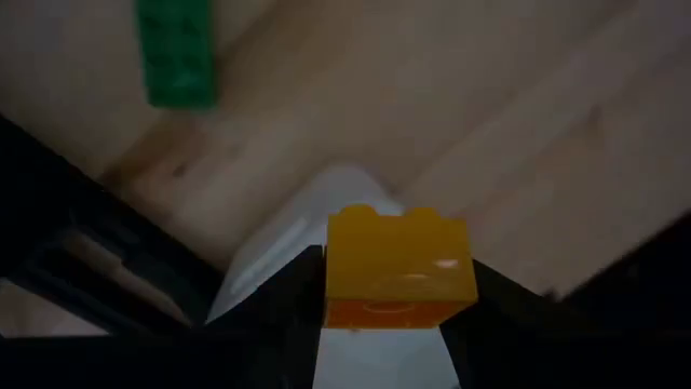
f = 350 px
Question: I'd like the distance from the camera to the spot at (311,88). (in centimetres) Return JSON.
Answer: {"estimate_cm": 21.0}

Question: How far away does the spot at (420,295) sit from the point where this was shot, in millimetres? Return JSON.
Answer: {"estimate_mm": 72}

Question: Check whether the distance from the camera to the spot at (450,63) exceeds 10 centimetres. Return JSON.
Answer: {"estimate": true}

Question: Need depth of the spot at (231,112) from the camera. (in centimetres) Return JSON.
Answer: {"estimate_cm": 20.9}

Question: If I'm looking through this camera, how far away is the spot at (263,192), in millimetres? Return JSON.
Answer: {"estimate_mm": 235}

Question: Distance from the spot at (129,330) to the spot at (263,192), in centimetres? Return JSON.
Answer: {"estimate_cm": 13.1}

